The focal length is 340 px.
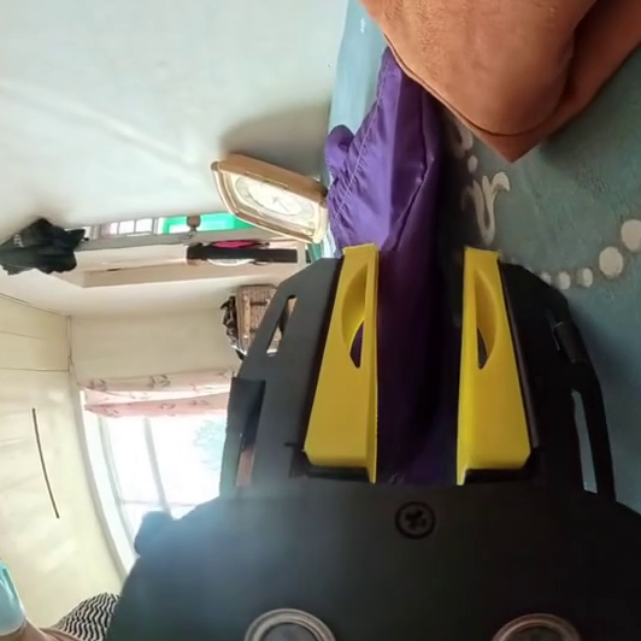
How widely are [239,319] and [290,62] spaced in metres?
2.330

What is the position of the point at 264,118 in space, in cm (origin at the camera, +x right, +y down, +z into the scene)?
(-18.7, -55.4, 85.8)

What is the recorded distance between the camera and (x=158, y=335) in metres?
3.554

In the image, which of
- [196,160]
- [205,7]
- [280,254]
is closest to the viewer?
[205,7]

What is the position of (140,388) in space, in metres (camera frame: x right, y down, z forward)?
(-1.987, 0.775, 3.525)

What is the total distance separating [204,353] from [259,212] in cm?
259.3

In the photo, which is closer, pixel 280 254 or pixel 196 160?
pixel 196 160

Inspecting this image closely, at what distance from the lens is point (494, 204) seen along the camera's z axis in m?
0.179

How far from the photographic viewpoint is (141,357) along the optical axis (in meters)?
3.542

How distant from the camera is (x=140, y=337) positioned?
3.543m

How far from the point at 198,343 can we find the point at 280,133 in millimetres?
3011

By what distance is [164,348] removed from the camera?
140.09 inches

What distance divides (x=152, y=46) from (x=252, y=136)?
1.398 ft

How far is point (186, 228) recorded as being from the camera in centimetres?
153.6

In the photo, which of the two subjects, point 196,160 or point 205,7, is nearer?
point 205,7

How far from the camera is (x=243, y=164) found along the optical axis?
99.1 cm

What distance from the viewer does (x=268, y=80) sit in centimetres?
70.8

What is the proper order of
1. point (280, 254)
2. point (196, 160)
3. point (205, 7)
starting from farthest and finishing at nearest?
1. point (280, 254)
2. point (196, 160)
3. point (205, 7)

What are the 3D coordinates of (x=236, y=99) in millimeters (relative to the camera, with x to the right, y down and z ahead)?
(-253, -555, 768)

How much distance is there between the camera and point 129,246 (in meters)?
1.514

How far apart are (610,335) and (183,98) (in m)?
0.977

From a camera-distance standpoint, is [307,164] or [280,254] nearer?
[307,164]

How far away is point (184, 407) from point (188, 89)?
134.35 inches
